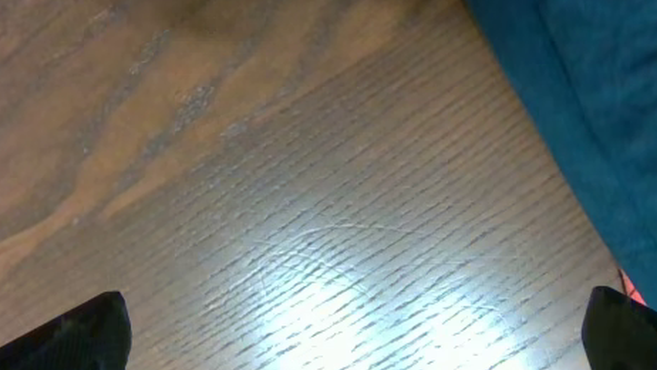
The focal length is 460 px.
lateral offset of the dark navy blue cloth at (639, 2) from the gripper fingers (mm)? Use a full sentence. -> The horizontal offset in the image from the tool tip to the dark navy blue cloth is 100 millimetres to the right.
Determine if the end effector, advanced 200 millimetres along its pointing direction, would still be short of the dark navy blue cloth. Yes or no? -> no
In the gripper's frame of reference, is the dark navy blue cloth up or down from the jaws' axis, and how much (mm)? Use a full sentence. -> According to the wrist camera, the dark navy blue cloth sits relative to the claw's center line at 55 millimetres up.
